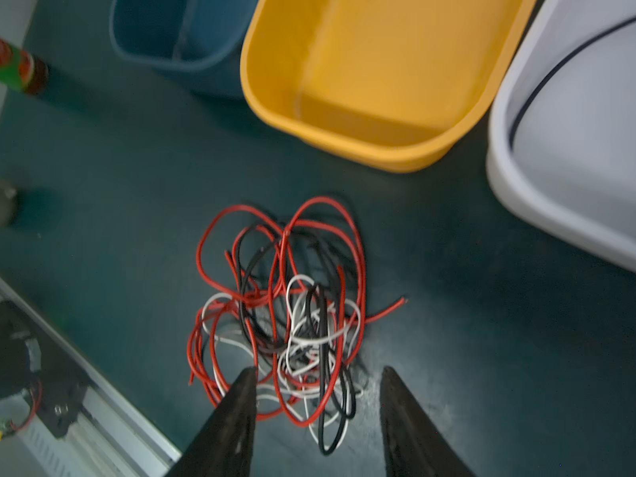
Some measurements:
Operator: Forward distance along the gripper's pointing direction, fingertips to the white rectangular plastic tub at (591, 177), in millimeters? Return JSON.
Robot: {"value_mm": 105}
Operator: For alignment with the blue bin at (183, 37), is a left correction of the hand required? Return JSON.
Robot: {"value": true}
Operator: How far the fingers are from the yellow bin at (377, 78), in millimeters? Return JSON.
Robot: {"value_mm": 222}
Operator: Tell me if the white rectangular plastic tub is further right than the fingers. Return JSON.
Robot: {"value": true}
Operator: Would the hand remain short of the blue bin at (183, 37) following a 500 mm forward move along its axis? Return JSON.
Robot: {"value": false}
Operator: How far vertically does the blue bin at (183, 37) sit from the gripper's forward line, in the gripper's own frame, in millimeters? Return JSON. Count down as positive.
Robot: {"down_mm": -138}
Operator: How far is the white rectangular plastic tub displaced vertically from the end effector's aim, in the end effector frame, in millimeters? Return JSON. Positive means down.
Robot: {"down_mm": -41}
